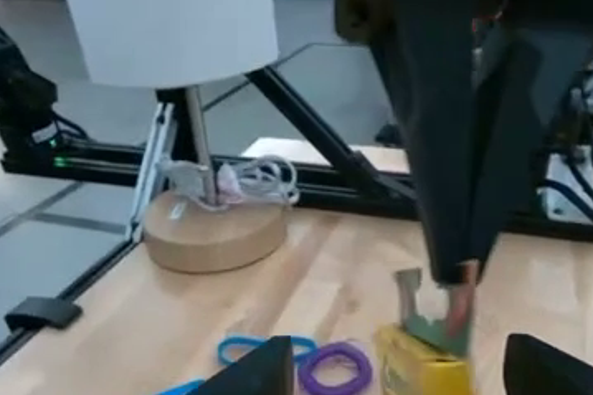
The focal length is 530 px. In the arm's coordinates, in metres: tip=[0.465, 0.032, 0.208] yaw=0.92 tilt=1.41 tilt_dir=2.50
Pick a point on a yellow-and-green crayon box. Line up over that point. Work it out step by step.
Yellow-and-green crayon box: pixel (426, 380)
Spot straight below the gripper: below the picture
Gap right in the picture ≈ 0.008 m
Gap up in the picture ≈ 0.005 m
Picture right, in the arm's axes = (cos(yaw), sin(yaw)) = (cos(0.92), sin(0.92)) = (0.606, 0.796)
Picture up, in the arm's axes = (-sin(yaw), cos(yaw)) = (-0.796, 0.606)
Move = gap right * picture right + gap up * picture up = 0.008 * (0.606, 0.796) + 0.005 * (-0.796, 0.606) = (0.001, 0.009) m
New position = tip + move = (0.465, 0.032) + (0.001, 0.009) = (0.466, 0.041) m
Distance to move = sqrt(0.001^2 + 0.009^2) = 0.009 m
Already lined up (within 0.02 m)? 0.009 < 0.02, so yes
